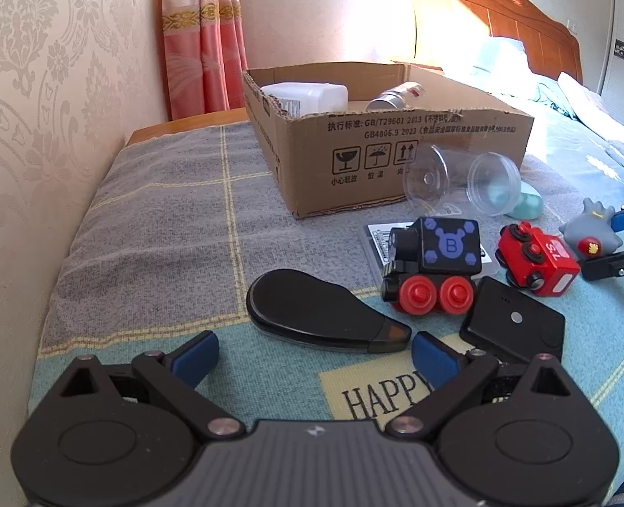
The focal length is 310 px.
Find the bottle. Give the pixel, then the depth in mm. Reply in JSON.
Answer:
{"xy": [396, 97], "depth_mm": 272}

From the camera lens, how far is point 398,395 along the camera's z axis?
0.432ft

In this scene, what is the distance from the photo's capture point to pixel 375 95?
0.42 meters

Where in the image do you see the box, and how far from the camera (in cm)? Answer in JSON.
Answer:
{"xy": [402, 147], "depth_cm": 20.7}

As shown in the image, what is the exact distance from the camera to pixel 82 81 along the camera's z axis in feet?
0.76

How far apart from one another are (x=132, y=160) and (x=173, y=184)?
3.98 inches

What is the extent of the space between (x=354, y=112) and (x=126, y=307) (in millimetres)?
182

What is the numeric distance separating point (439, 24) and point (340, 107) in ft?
4.31

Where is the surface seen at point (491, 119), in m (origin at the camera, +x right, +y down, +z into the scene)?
(0.150, -0.114, 0.212)

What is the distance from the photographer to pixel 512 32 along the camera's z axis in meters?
1.14

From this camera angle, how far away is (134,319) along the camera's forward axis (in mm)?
157

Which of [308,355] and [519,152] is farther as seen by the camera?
[519,152]

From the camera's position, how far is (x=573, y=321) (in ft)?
0.50

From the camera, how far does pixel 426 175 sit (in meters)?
0.20

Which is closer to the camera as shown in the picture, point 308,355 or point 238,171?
point 308,355

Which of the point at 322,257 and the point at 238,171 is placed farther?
the point at 238,171

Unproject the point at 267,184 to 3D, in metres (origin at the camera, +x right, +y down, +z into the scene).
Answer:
(-0.038, -0.059, 0.260)

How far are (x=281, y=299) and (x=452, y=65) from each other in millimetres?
1447

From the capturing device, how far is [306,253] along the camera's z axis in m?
0.20
